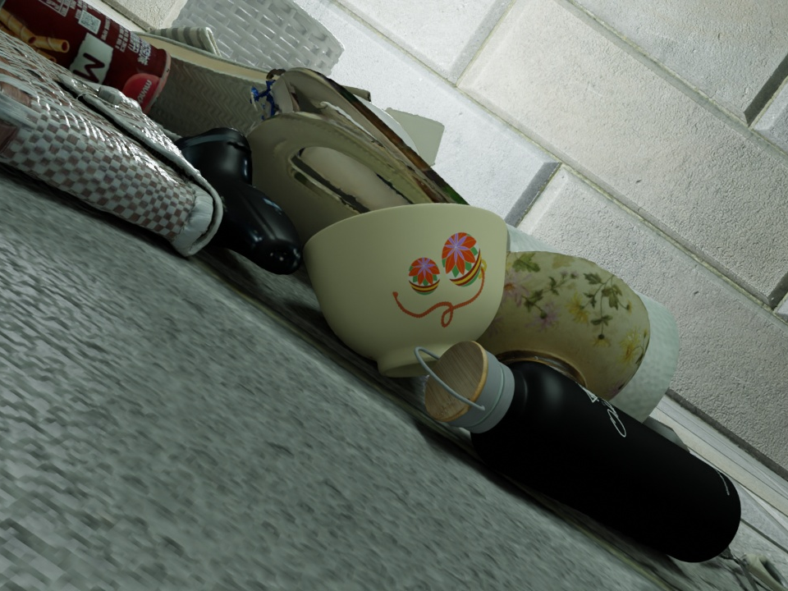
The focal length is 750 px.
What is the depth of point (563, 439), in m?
0.38
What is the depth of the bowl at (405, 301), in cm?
42.5
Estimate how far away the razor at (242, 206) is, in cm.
44.1
